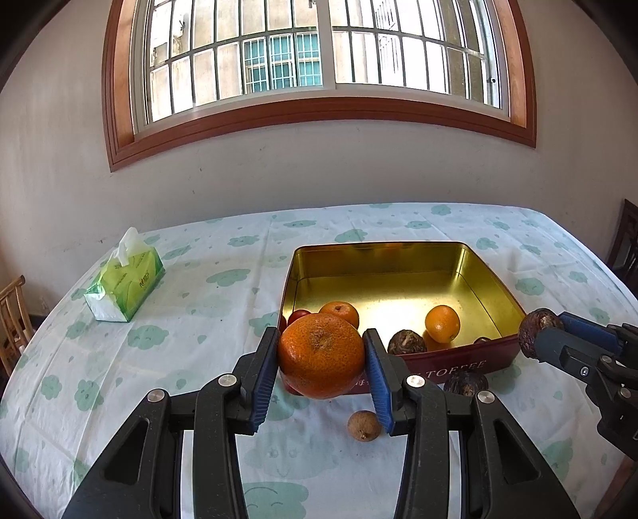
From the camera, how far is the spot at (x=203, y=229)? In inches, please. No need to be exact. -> 21 inches
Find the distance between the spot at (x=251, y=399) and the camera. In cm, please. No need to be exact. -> 7 centimeters
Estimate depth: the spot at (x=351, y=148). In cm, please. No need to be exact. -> 62 centimeters
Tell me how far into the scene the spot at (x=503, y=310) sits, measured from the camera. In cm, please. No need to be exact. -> 21 centimeters
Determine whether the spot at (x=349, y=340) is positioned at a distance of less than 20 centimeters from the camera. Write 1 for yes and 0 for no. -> 1
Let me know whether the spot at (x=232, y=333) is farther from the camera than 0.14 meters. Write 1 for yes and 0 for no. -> 1
